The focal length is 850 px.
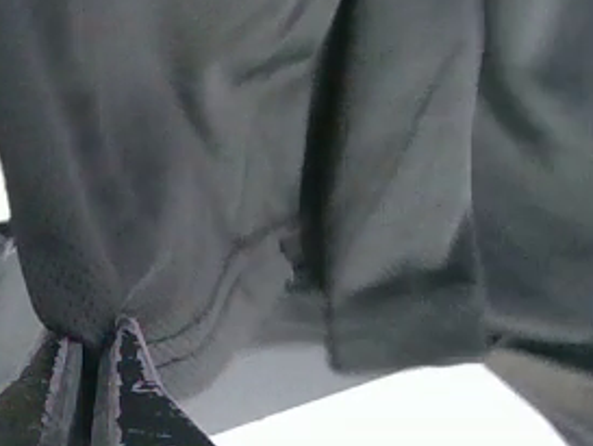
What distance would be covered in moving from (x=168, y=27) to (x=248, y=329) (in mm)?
128

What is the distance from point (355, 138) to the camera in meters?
0.239

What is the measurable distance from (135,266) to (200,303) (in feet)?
0.147

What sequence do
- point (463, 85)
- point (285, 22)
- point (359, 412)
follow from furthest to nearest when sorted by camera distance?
1. point (359, 412)
2. point (463, 85)
3. point (285, 22)

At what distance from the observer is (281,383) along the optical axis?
34.4 cm

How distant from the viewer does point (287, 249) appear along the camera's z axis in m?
0.267

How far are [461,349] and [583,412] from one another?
0.035m

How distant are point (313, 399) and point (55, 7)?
0.250m

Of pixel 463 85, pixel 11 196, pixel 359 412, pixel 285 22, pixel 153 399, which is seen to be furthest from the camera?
pixel 359 412

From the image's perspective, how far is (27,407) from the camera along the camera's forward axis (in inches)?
3.71

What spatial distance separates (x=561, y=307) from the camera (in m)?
0.252

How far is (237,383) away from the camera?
0.320 m

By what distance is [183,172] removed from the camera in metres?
0.212

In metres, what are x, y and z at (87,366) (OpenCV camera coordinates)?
(-0.028, 0.019, 0.112)

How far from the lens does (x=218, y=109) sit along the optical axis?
0.209 m

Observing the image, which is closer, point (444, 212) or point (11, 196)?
point (11, 196)

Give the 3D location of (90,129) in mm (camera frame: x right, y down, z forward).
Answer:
(-45, -20, 180)

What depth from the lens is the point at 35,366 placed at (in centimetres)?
10.9

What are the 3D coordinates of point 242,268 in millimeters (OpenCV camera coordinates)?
(-17, 14, 256)

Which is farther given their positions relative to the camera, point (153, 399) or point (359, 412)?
point (359, 412)

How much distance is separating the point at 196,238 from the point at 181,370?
59mm
